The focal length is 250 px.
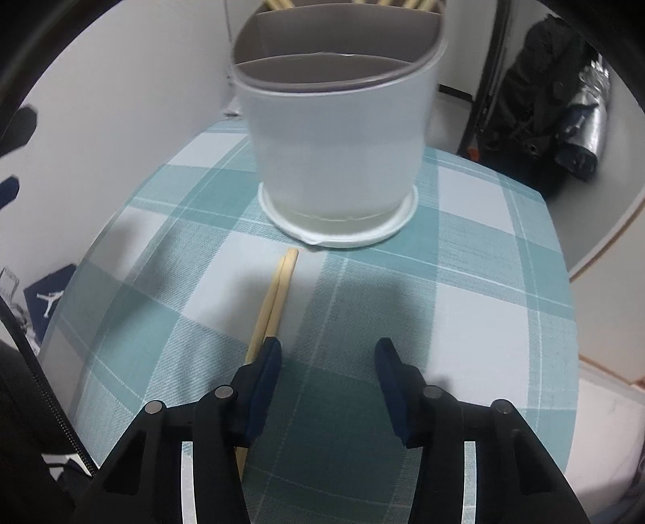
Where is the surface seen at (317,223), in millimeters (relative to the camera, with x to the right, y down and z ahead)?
(-7, -34, 145)

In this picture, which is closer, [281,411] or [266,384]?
[266,384]

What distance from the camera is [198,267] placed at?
0.154 metres

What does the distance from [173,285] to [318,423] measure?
12.7 cm

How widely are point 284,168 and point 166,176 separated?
0.193 m

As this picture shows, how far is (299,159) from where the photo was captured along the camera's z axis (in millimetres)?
104

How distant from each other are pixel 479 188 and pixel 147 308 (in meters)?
0.303

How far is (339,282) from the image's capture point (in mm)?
148

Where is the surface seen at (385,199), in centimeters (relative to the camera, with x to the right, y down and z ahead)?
(3.1, -4.4, 13.0)

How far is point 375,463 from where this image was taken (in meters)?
0.096

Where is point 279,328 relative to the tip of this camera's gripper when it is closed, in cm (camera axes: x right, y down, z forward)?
(-2.9, -1.0, 0.3)

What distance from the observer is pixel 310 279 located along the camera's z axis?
0.488 feet

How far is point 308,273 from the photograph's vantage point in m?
0.151

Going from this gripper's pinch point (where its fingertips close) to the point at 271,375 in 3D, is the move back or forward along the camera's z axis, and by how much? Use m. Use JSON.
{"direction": "back", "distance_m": 0.035}

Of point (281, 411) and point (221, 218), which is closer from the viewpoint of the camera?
point (281, 411)

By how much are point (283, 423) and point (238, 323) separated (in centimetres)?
6.1

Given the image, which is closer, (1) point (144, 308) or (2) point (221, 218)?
(1) point (144, 308)

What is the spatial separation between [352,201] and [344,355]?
0.080 metres

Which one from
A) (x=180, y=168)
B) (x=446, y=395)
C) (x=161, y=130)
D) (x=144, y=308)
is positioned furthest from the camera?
(x=161, y=130)

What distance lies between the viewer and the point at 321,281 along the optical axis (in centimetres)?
14.8

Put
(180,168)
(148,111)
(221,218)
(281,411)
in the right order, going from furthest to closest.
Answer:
(148,111), (180,168), (221,218), (281,411)

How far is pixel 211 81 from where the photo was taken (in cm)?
78.3

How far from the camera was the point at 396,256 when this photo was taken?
0.158 meters

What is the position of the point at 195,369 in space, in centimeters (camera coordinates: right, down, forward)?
(-7.5, 5.0, 11.8)

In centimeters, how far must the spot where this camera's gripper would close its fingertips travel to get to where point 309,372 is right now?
1.8

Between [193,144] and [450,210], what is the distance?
0.980 ft

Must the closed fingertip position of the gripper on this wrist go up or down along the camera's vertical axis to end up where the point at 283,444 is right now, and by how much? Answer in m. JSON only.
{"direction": "down", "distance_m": 0.044}
